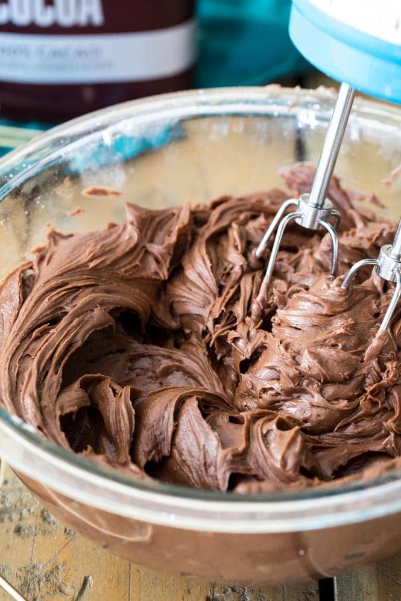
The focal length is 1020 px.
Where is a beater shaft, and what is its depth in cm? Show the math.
Position in the image: (313, 200)
Edge pixels: (259, 300), (353, 90)
Size in the image = sqrt((353 - 259)**2 + (300 - 90)**2) = 230 px
True size ~ 11.5 cm
Distance = focal length * true size / size in the image = 1020 * 11.5 / 230 = 51.0 cm
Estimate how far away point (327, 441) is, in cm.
48.2
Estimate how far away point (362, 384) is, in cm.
49.2
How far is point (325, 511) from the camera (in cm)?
41.0
